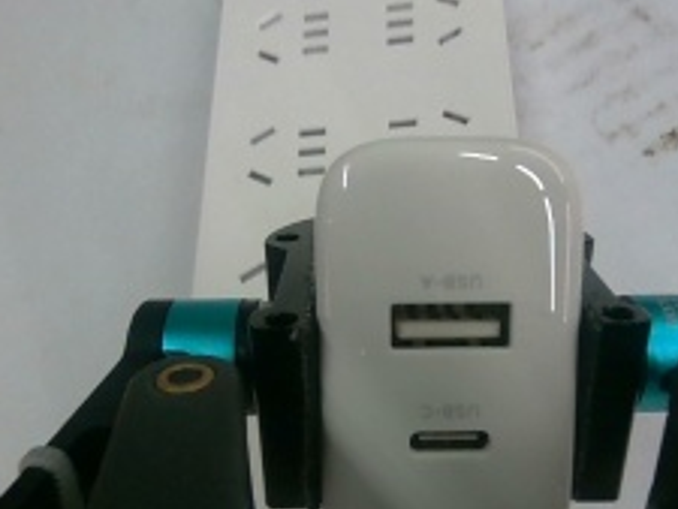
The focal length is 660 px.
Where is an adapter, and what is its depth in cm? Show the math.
Pixel: (447, 227)
Edge pixels: (323, 355), (574, 355)
Size in the image = 574 - 323 = 251 px
Real size ≈ 3.3 cm
Depth = focal length · real size / size in the image = 660 · 3.3 / 251 = 8.7 cm
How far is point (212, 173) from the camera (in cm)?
18.1
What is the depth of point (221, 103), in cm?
19.0
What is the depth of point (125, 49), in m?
0.244
